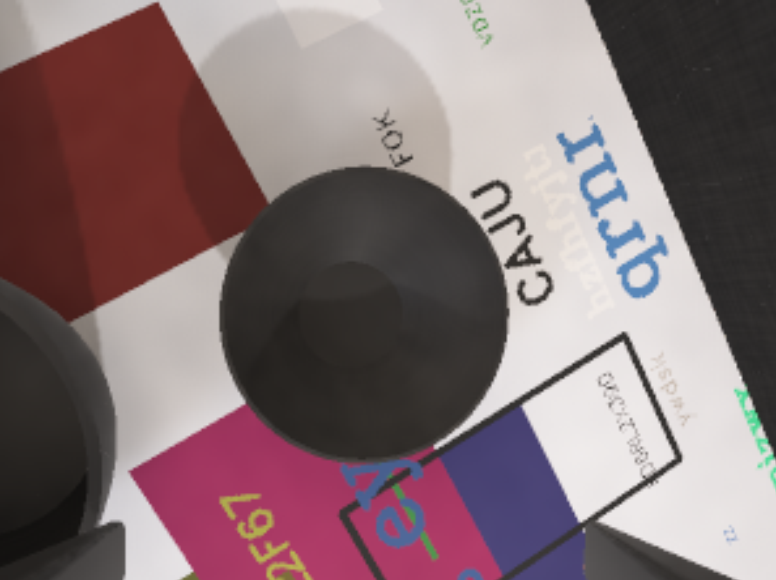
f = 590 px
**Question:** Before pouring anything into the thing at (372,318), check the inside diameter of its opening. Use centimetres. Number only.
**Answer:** 9

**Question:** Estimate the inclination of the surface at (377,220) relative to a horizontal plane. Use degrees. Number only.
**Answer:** 49

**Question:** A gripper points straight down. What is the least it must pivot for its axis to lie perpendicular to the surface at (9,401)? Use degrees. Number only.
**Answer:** 0

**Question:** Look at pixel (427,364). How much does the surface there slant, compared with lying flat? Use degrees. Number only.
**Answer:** 47

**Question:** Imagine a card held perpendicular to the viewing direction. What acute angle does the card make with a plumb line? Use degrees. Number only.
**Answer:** 75

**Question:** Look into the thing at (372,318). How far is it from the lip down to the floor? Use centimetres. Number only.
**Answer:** 3

